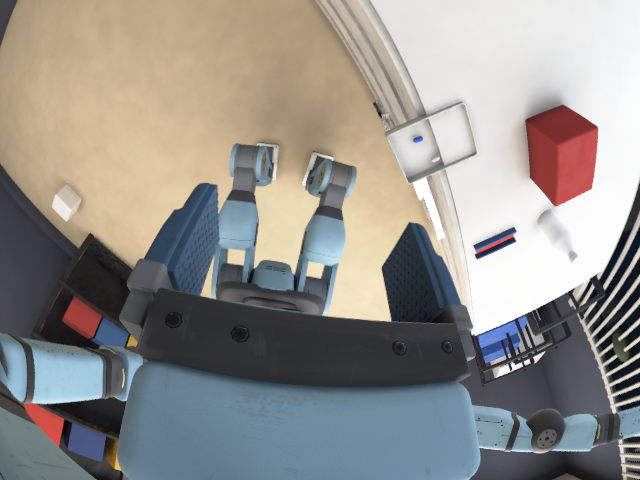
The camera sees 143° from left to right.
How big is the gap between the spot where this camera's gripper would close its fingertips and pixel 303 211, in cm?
155.2

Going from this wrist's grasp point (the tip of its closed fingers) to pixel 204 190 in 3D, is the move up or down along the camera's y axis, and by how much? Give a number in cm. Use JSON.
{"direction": "up", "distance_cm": 1.7}

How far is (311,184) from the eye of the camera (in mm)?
1112

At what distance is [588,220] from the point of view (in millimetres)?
595

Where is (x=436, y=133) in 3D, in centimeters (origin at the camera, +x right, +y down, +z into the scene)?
(23.6, -21.6, 45.4)

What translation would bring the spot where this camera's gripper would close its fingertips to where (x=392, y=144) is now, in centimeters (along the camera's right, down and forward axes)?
(15.4, -19.1, 35.8)

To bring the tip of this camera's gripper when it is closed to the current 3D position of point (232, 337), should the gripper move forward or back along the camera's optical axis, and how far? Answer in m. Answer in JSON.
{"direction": "back", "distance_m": 0.074}

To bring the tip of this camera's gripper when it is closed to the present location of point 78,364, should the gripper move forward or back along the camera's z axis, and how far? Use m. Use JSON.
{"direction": "forward", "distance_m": 0.102}

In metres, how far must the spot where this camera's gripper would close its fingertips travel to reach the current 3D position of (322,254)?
0.743

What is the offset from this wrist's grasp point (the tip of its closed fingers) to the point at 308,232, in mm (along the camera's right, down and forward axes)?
(-34, -21, 753)

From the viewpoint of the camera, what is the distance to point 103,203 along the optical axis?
5.096ft

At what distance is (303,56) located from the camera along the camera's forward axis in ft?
3.303

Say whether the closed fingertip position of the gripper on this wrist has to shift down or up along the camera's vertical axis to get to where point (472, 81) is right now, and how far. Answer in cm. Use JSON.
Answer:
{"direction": "up", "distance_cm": 30.1}

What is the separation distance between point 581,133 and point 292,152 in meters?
1.310

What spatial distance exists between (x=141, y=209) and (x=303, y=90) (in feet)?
4.774

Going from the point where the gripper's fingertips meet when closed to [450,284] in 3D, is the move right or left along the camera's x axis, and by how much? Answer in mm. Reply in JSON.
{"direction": "right", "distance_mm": 61}

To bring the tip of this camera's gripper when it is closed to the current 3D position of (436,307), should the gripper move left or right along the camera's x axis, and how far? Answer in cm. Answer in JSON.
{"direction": "right", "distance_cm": 5.1}

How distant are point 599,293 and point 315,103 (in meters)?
2.005

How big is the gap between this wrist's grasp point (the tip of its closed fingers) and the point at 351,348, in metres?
0.077

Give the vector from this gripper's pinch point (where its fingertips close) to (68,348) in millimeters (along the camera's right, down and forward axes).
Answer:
(-401, 180, 114)
